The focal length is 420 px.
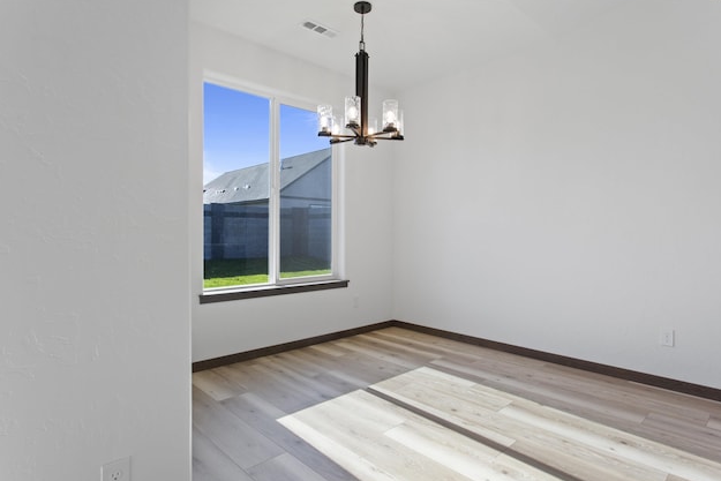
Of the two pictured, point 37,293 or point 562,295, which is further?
point 562,295

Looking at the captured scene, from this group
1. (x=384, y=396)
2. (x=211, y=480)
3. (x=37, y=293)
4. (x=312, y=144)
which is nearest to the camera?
(x=37, y=293)

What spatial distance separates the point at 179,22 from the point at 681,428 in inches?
128

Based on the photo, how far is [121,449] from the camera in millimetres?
1391

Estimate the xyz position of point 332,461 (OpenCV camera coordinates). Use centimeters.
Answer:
(-14, 109, 205)

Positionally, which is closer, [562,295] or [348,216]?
[562,295]

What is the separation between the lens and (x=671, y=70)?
303 centimetres

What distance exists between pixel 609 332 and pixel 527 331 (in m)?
0.68

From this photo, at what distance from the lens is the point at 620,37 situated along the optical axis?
128 inches

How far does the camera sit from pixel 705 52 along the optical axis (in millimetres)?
2897

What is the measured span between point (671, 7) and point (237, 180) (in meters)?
3.65

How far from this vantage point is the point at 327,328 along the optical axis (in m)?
4.35

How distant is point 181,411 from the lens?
1.53 meters

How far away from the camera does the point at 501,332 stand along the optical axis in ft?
13.2

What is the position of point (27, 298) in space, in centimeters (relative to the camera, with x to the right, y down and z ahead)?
(-98, 17, 123)

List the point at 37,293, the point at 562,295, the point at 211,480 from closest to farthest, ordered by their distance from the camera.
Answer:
1. the point at 37,293
2. the point at 211,480
3. the point at 562,295

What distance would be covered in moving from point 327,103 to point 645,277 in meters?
3.22

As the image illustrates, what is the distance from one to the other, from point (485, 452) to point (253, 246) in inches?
104

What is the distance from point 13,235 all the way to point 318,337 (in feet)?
10.7

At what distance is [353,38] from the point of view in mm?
3636

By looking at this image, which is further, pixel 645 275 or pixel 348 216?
pixel 348 216

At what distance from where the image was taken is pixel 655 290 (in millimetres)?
3101

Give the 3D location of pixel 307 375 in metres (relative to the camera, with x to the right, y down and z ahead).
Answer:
(-0.42, 1.06, 3.29)
